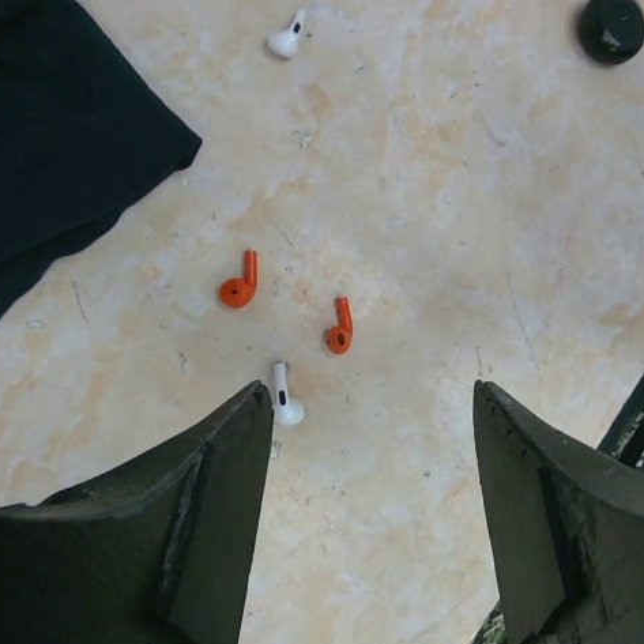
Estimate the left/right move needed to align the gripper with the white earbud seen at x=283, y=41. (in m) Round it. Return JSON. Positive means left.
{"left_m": 0.05}
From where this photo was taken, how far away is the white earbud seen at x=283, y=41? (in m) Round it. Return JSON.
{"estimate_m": 0.29}
